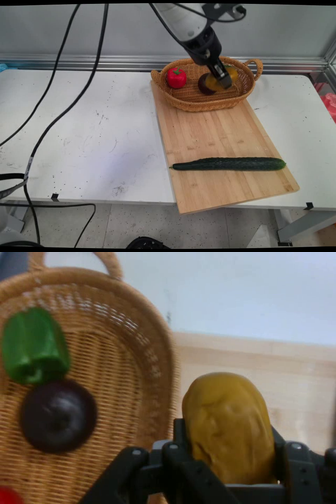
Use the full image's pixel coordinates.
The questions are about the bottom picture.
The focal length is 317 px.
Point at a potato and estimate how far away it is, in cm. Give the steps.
Position in the image: (228, 425)
Opposite edges: (189, 439), (269, 422)
Span in the image = √((269 − 189)² + (439 − 422)²) = 82 px
Physical span ≈ 3.8 cm
Depth = focal length × physical span ÷ span in the image = 317 × 3.8 ÷ 82 = 14.7 cm
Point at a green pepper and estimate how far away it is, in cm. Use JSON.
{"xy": [34, 346], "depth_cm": 35.0}
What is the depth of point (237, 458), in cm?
13.8
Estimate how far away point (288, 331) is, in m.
0.44
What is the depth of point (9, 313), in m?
0.39
